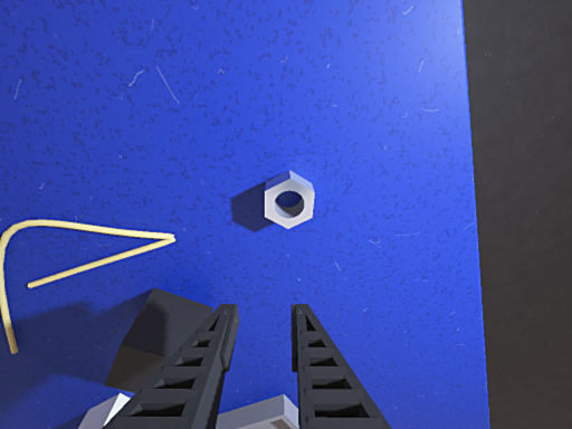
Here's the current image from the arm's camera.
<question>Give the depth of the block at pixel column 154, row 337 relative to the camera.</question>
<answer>149 mm.</answer>
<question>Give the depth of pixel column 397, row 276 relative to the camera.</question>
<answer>178 mm.</answer>
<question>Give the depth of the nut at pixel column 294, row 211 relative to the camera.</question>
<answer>143 mm.</answer>
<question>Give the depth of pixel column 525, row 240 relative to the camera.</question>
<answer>1080 mm.</answer>
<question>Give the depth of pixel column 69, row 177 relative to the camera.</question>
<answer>137 mm.</answer>
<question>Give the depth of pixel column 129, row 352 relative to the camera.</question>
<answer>140 mm.</answer>
